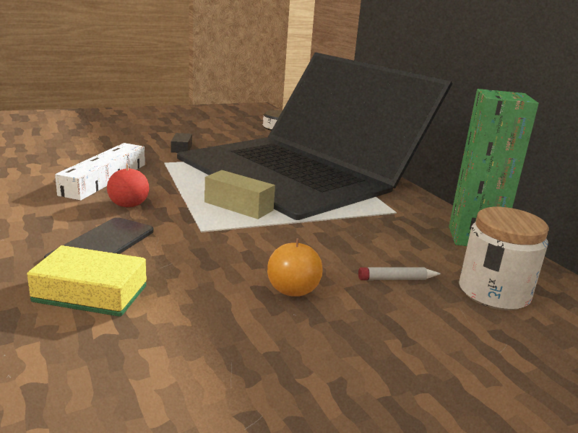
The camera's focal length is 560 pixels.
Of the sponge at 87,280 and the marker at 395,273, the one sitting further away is the marker.
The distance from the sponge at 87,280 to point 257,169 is 49cm.
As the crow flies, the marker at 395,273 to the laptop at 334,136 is 48cm.
